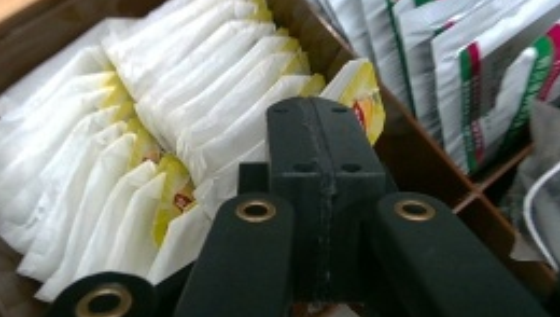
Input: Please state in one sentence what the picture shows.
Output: The picture shows a black robotic gripper above a brown compartmented box that holds rows of white packets with yellow edges and other sachets with red and green markings.
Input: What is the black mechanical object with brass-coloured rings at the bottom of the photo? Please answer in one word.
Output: Gripper
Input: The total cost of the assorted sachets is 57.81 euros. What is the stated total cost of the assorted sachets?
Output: The stated total cost is 57.81 euros.
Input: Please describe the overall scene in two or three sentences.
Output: A brown box with dividers holds several groups of thin packets standing in rows. The packets on the left are white with yellow edges, while those at the upper right are pale with red and green markings. A black gripper with brass-coloured rings extends into the view from the bottom.
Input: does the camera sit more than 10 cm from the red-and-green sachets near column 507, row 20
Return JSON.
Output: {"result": true}
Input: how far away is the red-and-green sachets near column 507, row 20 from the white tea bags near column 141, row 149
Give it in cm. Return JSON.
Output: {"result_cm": 12.9}
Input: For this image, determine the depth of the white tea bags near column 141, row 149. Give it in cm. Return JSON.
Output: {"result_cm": 16.3}
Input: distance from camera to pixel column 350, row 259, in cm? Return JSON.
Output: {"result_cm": 8.8}
